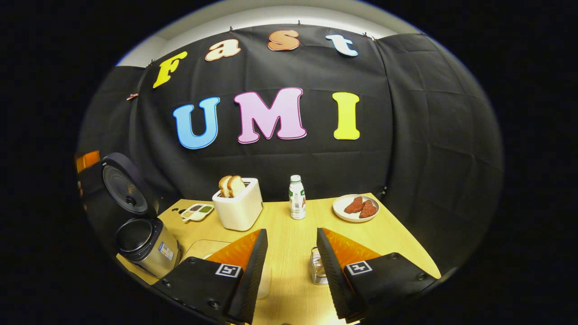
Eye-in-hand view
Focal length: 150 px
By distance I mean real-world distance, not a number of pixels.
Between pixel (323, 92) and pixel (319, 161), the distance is 0.44m.
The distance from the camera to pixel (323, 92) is 0.69m.
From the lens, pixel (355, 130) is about 0.76m away.
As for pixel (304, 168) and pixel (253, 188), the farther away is pixel (304, 168).
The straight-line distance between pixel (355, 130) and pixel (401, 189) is 0.53m.
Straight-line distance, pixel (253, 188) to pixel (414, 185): 0.89m.
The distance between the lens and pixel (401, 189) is 0.71m.
